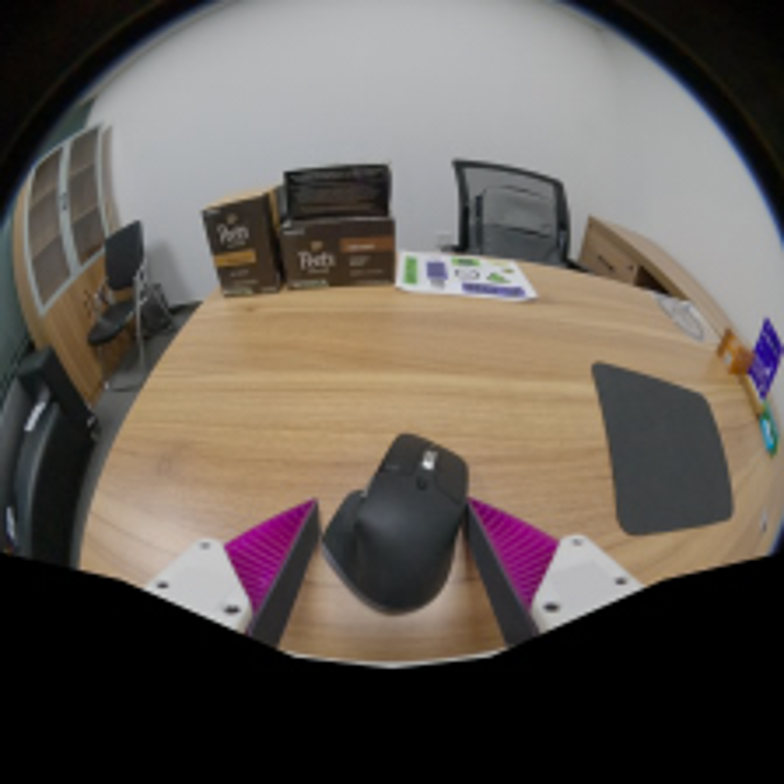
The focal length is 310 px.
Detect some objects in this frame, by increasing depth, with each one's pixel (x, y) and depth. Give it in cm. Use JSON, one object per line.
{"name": "brown coffee box", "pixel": [243, 229], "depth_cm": 31.7}
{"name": "brown coffee box", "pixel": [330, 250], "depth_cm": 35.8}
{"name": "white printed paper sheet", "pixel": [418, 271], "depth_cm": 43.3}
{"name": "black mesh office chair", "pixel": [505, 211], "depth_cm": 73.6}

